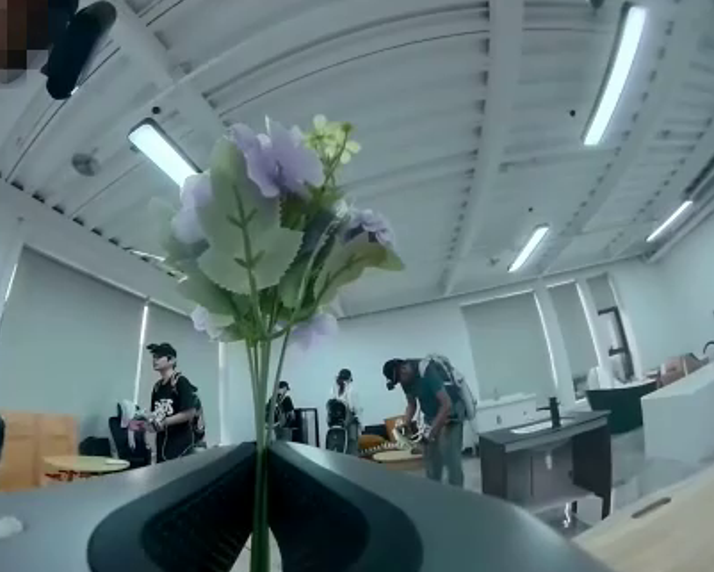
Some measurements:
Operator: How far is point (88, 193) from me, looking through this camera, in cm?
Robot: 152.6 centimeters
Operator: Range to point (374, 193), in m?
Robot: 2.580 meters
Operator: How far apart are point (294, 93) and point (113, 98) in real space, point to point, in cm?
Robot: 116.9 centimeters
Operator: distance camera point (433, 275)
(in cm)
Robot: 454.5 centimeters
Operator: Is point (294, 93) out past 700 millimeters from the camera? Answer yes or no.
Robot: Yes
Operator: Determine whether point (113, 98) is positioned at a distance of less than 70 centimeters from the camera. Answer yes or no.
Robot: No
